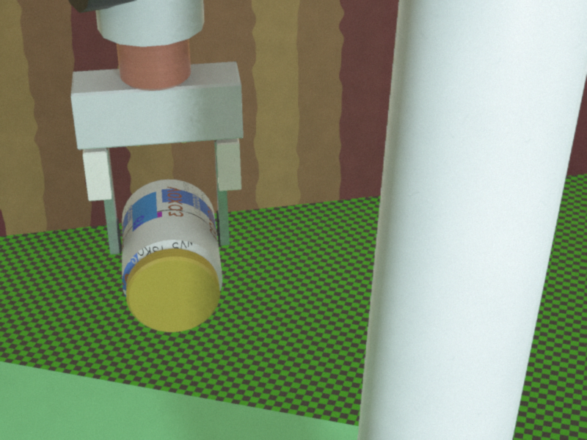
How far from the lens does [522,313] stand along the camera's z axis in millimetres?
477

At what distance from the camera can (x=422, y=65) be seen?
0.418 m

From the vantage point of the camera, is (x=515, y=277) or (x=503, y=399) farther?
(x=503, y=399)

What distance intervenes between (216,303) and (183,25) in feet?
0.724

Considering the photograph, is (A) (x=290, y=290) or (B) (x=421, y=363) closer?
(B) (x=421, y=363)

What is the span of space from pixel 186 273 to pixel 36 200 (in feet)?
6.838

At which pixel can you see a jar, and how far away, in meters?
(170, 256), 0.835 meters

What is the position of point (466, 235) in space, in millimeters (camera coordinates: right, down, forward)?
(69, 6, 444)

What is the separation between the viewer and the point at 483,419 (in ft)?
1.651

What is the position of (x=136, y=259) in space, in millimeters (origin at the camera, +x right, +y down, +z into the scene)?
(-120, 31, 850)

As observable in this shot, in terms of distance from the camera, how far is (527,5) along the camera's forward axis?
1.274 ft

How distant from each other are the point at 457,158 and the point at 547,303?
2.238m

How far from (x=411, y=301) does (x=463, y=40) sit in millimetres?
123

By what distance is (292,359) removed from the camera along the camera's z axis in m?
2.403

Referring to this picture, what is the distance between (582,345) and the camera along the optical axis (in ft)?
8.024

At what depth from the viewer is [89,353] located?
2426 millimetres

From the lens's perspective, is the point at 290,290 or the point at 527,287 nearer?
the point at 527,287

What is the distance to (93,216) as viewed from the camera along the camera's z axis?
9.512 ft
